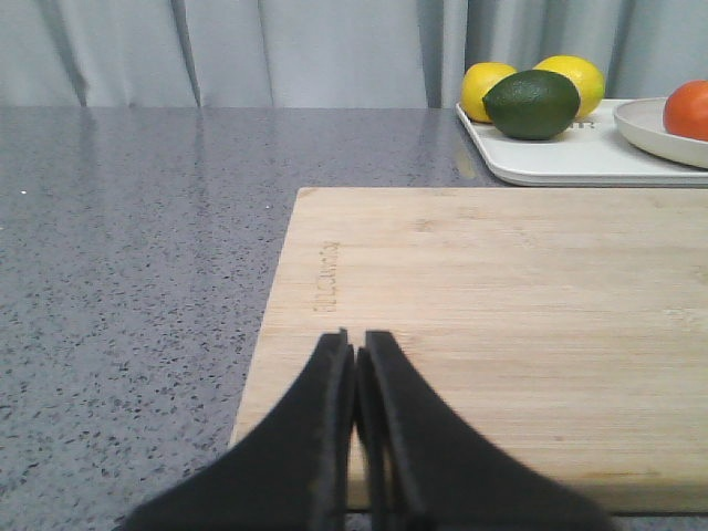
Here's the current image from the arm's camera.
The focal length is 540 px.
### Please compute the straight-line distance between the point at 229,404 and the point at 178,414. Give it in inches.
The real-world distance between the point at 229,404 and the point at 178,414 is approximately 0.7 inches.

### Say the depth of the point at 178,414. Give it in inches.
From where the picture was taken, the point at 178,414 is about 8.1 inches away.

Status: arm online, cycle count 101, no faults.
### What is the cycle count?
The cycle count is 101.

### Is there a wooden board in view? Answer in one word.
Yes

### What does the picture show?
A dark gripper reaches over a wooden board on a speckled grey surface, with yellow, dark green and orange-red produce-like items on white dishes behind it.

